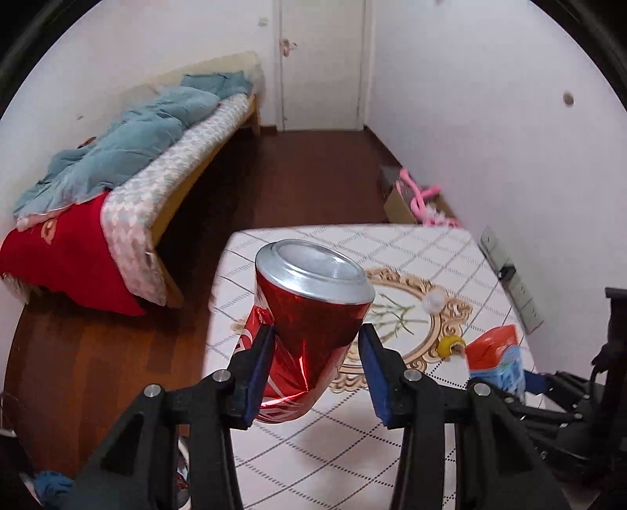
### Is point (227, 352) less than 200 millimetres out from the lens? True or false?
False

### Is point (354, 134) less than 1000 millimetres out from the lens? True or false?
False

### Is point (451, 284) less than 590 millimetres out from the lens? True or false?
True

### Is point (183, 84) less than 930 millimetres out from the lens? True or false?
False

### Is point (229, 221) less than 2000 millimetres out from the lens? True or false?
True

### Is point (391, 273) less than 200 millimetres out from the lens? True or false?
False

